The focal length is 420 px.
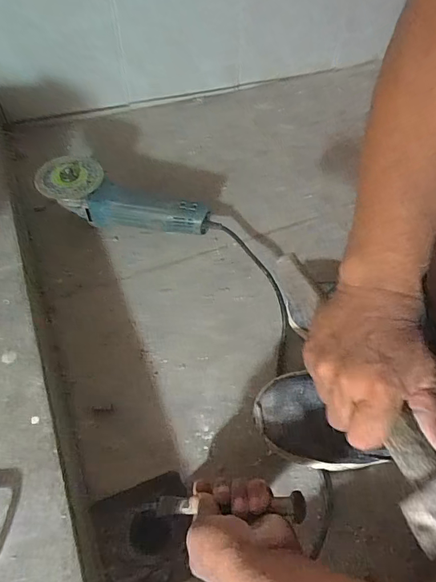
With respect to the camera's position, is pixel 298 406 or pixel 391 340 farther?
pixel 298 406

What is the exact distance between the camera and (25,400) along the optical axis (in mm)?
439

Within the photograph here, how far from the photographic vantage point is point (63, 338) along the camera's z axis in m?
0.580

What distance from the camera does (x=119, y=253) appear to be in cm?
67.9

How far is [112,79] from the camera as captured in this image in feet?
2.871

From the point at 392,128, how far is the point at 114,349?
0.435 meters

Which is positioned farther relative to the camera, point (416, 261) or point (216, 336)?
point (216, 336)

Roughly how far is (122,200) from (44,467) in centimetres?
41.2

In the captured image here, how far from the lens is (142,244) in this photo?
2.254 feet

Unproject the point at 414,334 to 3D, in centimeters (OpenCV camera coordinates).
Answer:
(15.4, 3.4, 32.5)

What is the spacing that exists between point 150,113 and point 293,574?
842 mm

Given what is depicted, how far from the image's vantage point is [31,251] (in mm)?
663

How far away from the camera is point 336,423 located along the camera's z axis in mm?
348

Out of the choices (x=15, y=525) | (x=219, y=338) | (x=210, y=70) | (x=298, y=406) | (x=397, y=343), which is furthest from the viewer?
(x=210, y=70)

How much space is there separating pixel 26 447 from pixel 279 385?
0.899 feet

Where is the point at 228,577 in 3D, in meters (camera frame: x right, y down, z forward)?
(0.008, 0.227, 0.330)

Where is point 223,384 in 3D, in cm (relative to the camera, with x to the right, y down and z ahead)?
(0.8, 12.3, 54.8)

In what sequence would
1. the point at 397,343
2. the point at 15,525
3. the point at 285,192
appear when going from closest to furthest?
1. the point at 397,343
2. the point at 15,525
3. the point at 285,192

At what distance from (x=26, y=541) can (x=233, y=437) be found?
0.782 ft

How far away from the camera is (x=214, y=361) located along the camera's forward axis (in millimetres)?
566

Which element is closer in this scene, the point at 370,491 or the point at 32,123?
the point at 370,491

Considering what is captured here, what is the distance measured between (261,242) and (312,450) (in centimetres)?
34.9

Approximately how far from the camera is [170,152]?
0.809 meters
